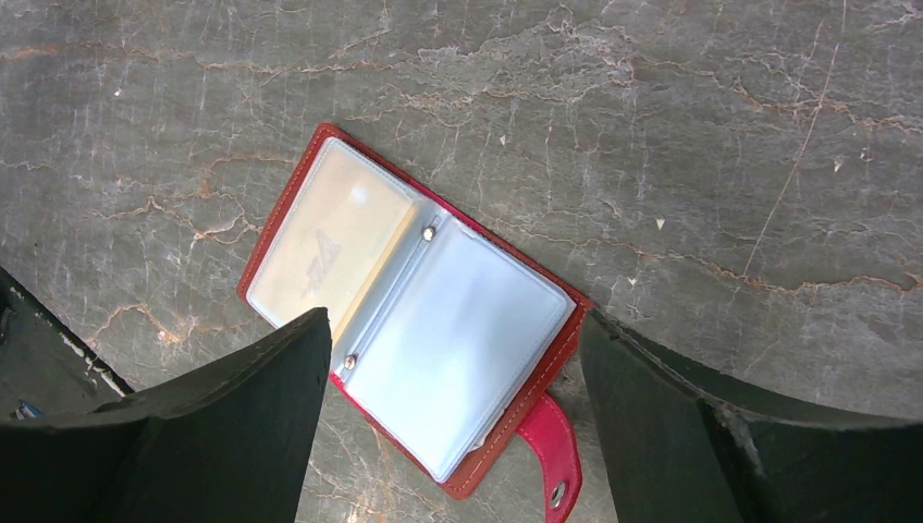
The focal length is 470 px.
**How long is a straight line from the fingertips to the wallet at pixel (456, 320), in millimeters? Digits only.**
49

